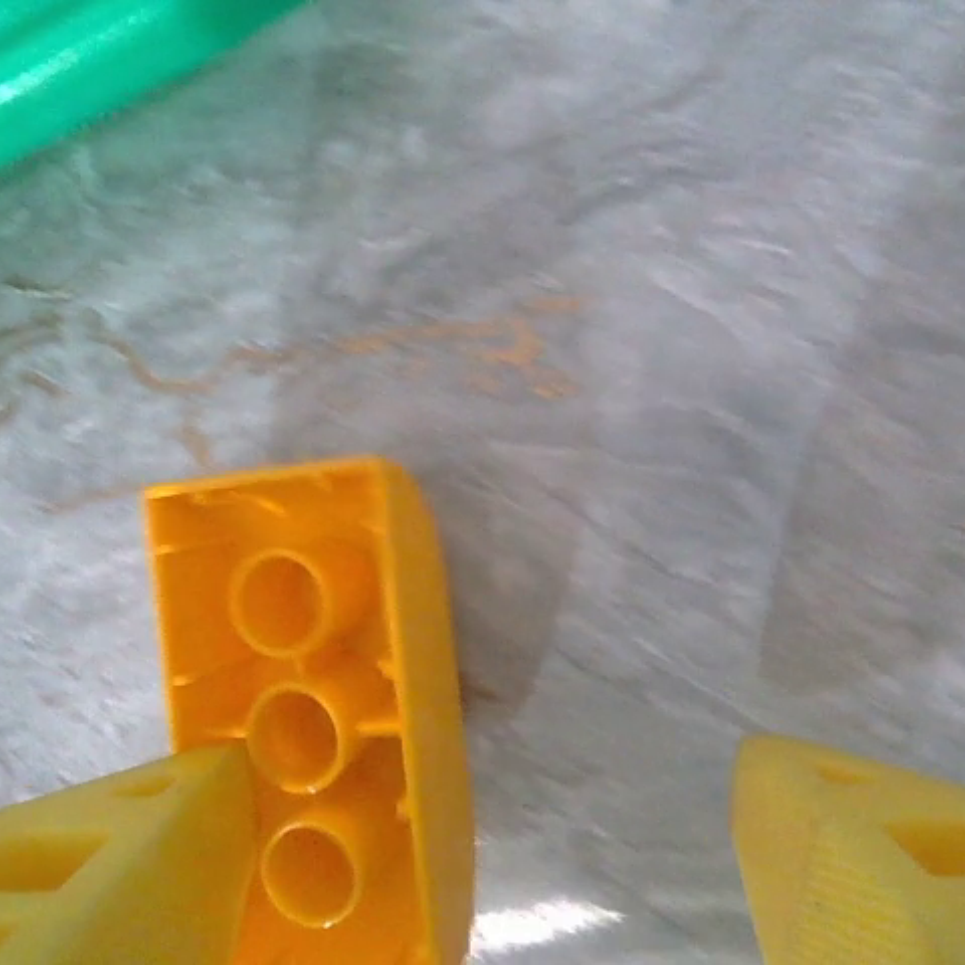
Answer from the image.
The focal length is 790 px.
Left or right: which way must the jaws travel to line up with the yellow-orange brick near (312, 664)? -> Left.
